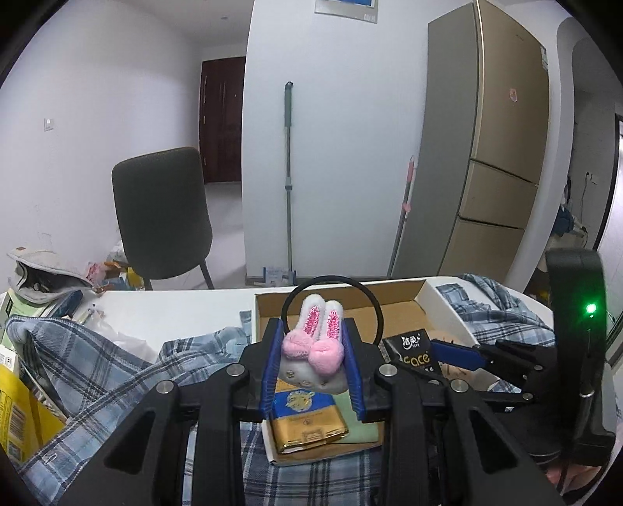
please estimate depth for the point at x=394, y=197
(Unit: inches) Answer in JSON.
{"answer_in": 50.4}
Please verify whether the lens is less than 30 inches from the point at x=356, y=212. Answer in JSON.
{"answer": false}
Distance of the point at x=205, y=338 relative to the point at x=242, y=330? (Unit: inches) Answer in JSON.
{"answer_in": 1.8}
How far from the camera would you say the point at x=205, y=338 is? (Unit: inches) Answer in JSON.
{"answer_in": 10.0}
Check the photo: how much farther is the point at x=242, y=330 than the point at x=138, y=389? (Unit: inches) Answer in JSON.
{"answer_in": 5.4}
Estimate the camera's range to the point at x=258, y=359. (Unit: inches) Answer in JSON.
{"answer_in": 3.4}
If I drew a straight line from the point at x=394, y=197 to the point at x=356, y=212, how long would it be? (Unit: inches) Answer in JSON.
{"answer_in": 9.4}
